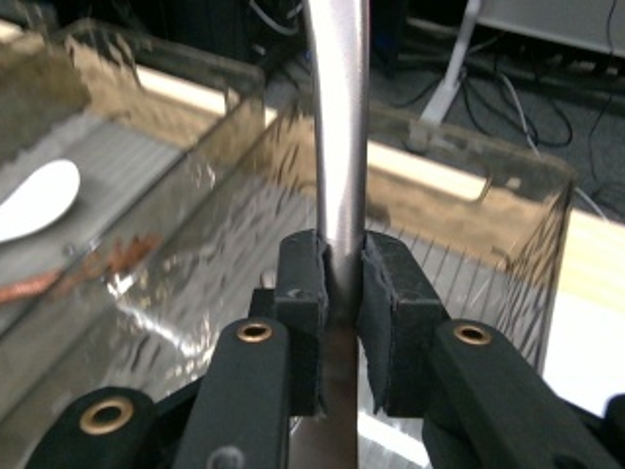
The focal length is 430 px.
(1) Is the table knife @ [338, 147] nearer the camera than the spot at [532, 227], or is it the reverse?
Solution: The table knife @ [338, 147].
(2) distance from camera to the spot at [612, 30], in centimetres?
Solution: 137.6 centimetres.
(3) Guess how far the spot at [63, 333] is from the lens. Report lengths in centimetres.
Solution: 17.7 centimetres.
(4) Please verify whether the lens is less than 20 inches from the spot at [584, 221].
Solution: Yes.
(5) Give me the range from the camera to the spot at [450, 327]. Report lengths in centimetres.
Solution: 6.9 centimetres.
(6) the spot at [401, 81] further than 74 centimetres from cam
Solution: Yes.
